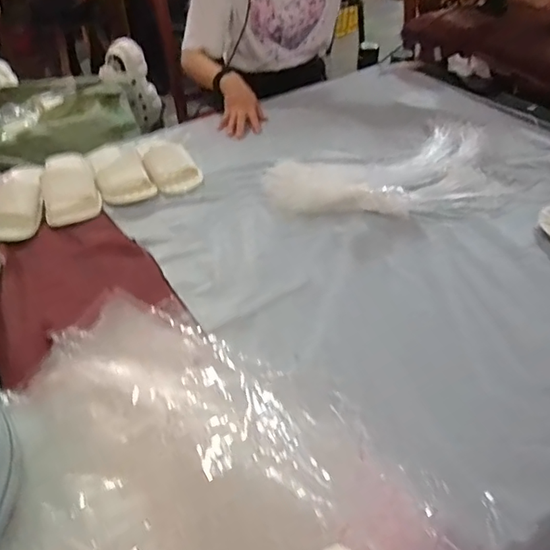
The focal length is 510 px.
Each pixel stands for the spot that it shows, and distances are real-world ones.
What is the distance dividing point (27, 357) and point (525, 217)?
757 millimetres

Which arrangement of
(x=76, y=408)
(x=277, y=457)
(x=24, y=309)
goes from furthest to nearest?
1. (x=24, y=309)
2. (x=76, y=408)
3. (x=277, y=457)

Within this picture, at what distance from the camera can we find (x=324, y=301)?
28.07 inches

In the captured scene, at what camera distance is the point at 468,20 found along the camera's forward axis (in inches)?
46.45

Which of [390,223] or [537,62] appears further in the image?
[537,62]

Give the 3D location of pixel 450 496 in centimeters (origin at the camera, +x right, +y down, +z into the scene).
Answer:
(16.6, 20.9, 51.0)

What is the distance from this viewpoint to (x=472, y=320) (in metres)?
0.68

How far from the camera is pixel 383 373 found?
2.053 ft

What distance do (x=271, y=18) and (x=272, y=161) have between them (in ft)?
1.39

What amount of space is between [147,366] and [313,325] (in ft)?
0.79

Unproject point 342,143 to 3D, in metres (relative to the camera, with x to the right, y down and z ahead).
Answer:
(0.134, -0.261, 1.019)

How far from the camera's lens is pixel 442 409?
599mm

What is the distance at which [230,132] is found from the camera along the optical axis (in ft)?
3.43

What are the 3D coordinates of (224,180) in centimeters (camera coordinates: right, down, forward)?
(-9.2, -17.3, 92.6)

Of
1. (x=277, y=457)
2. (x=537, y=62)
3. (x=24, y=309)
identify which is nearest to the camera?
(x=277, y=457)

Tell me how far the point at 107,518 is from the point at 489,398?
16.89 inches

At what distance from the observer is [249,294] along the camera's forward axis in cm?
73.7

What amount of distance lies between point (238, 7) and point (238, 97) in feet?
0.84

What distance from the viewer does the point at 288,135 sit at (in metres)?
1.05

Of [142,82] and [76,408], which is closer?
[76,408]

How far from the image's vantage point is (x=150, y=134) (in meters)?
1.08

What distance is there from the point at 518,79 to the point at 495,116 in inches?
5.91

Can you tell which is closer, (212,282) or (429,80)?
(212,282)
